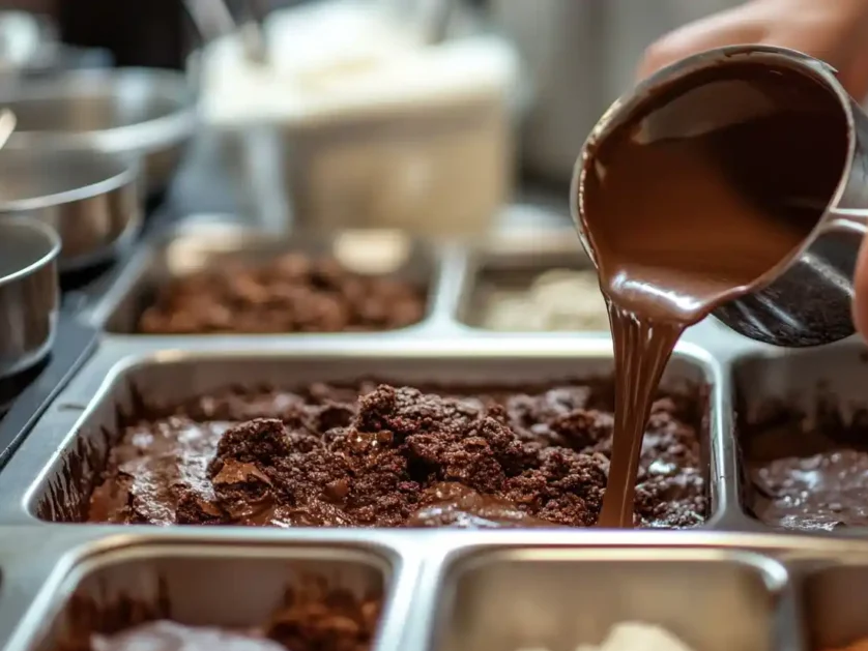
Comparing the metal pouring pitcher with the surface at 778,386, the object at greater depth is the surface at 778,386.
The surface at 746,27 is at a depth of 0.758m.
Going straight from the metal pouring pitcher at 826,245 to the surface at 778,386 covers 0.195m.
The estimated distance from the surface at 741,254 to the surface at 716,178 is 0.037m.
